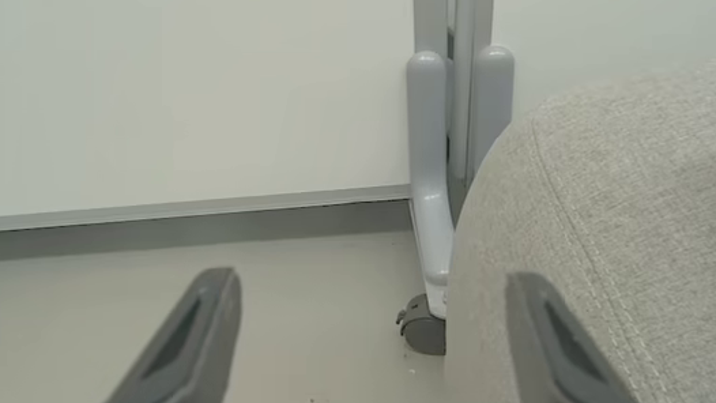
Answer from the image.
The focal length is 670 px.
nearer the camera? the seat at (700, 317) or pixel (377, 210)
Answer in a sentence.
Pretty sure it's the seat at (700, 317).

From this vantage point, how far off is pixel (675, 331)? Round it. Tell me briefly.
About 23 centimeters.

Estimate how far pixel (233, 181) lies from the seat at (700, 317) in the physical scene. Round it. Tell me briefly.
Somewhere around 59 centimeters.

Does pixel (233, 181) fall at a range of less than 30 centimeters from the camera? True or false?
false

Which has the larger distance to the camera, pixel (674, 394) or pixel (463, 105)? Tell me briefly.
Pixel (463, 105), by depth.

